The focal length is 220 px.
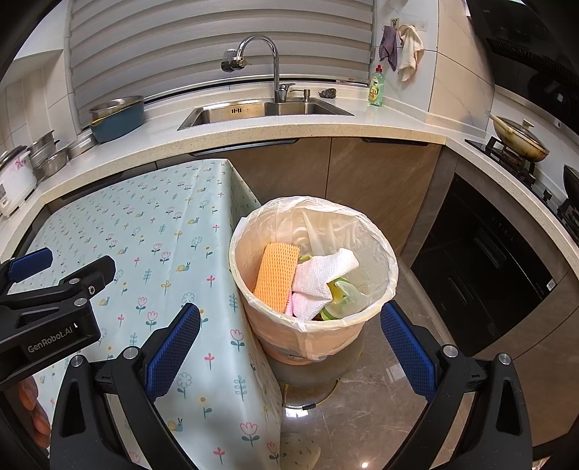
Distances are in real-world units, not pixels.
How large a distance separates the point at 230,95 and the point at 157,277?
3.201 ft

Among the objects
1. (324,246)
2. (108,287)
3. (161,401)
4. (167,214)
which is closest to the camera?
(161,401)

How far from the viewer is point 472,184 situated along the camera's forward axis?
60.5cm

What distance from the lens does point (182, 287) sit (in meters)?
0.251

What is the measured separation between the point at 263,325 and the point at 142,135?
0.753 metres

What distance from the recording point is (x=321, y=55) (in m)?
0.852

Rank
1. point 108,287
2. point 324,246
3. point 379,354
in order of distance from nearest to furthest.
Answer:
point 108,287 < point 324,246 < point 379,354

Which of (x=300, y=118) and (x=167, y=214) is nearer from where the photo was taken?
(x=167, y=214)

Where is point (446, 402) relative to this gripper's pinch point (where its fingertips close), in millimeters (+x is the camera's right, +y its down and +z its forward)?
(46, 11, -87)

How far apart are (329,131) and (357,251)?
0.367m

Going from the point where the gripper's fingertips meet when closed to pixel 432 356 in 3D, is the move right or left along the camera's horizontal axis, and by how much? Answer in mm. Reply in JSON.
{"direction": "right", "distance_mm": 52}

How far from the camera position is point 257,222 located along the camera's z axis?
37.6cm

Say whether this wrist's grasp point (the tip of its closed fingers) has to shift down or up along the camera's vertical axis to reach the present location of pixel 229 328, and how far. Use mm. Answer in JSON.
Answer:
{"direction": "down", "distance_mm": 52}

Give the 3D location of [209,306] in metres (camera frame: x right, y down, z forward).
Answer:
(-0.092, 0.071, 0.234)

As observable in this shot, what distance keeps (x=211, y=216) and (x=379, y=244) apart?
28.0 cm

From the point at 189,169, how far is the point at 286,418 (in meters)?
0.919

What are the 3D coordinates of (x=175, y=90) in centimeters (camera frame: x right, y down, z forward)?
(-56.8, -75.2, 80.6)

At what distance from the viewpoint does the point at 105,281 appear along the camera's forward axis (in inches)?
4.21

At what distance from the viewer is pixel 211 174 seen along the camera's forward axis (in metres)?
0.464

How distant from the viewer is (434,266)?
916 mm

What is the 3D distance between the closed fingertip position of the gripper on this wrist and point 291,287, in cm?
26.5

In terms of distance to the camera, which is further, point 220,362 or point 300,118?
point 300,118

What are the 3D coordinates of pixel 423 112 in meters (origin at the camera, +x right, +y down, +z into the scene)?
(0.573, -0.563, 0.724)

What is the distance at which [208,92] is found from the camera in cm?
84.8

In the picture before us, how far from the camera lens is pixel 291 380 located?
419 mm

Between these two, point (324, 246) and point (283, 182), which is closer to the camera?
point (324, 246)

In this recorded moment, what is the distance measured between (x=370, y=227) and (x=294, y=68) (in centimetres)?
101.4
